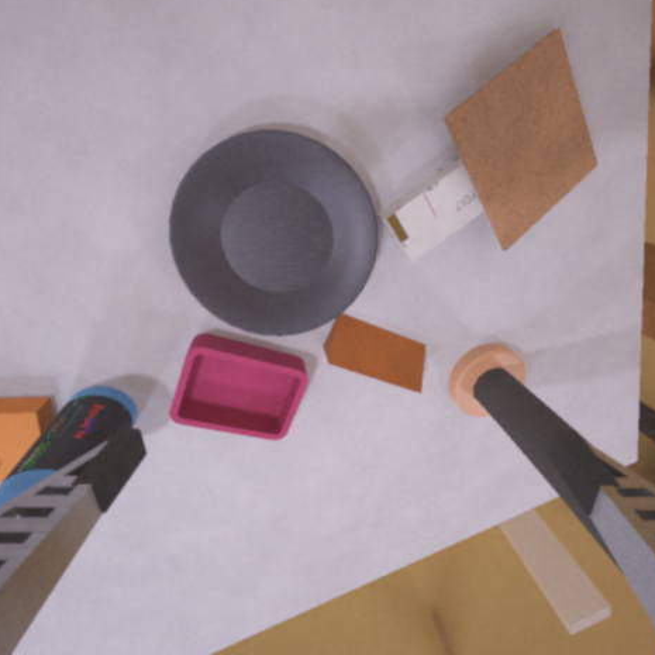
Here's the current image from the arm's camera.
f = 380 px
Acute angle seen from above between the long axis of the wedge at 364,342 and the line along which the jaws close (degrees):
26
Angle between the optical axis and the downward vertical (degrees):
25
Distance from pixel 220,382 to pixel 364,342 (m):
0.15
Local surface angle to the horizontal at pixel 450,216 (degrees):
0
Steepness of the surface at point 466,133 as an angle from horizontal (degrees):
14
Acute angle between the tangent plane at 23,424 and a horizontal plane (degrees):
0
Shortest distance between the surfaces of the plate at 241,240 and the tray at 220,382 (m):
0.02
